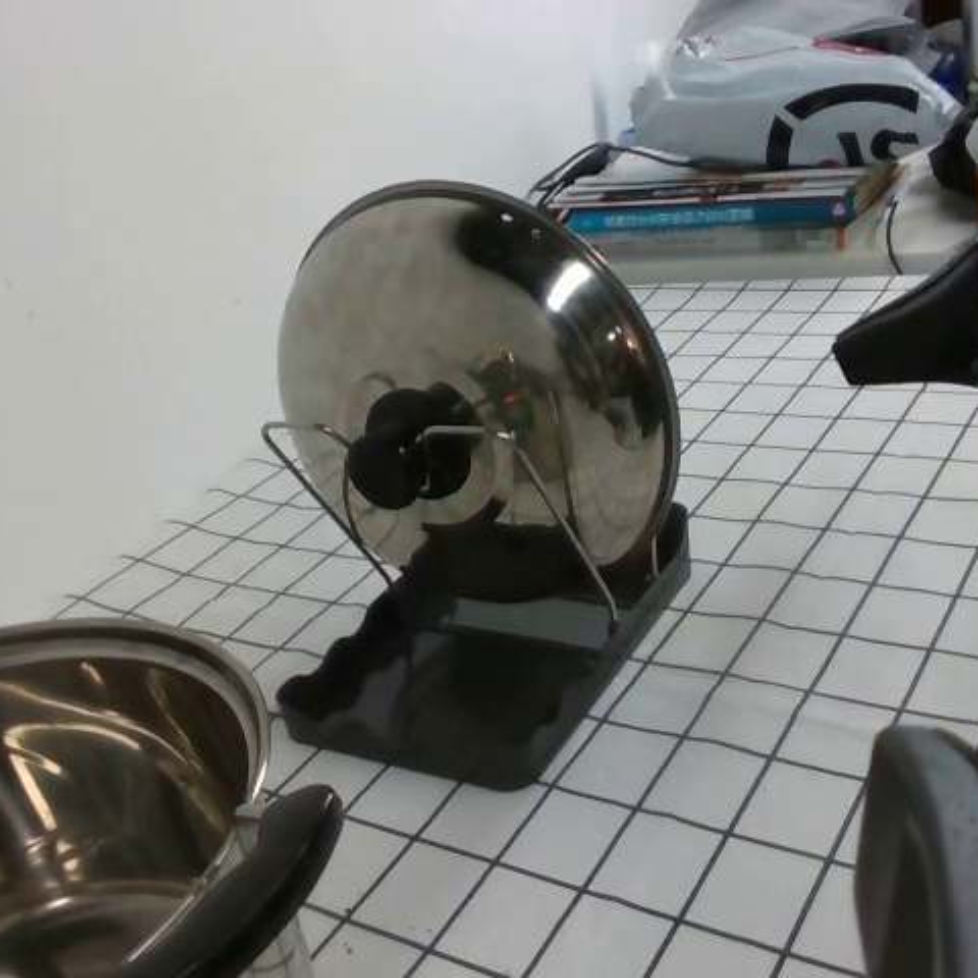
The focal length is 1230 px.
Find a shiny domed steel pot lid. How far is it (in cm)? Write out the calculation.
Position in the image: (447, 304)
Edge pixels: (455, 185), (498, 572)
Apparent size = sqrt((498 - 455)**2 + (572 - 185)**2) = 389 px
Actual size ~ 17.9 cm
Distance = focal length * actual size / apparent size = 1230 * 17.9 / 389 = 56.6 cm
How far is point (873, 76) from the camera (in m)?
1.05
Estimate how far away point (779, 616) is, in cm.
61.0
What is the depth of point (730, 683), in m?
0.57
